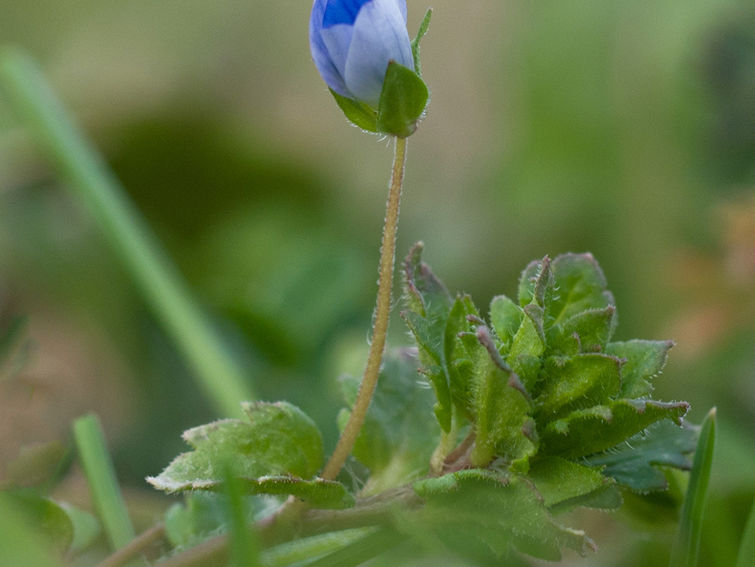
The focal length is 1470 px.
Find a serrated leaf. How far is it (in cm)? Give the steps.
Pixel: (256, 457)
Opposite edges: (151, 478), (323, 459)
Size in the image = √((323 − 151)² + (478 − 459)²) = 173 px
True size ≈ 1.1 cm
Distance = focal length × true size ÷ size in the image = 1470 × 1.1 ÷ 173 = 9.3 cm
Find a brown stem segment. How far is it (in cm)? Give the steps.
Pixel: (379, 318)
Opposite edges: (335, 476), (404, 136)
Size in the image = √((404 − 335)² + (476 − 136)²) = 347 px
True size ≈ 2.3 cm
Distance = focal length × true size ÷ size in the image = 1470 × 2.3 ÷ 347 = 9.7 cm
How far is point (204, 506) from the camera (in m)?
0.104
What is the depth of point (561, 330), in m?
0.097
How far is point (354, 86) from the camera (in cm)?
9.8
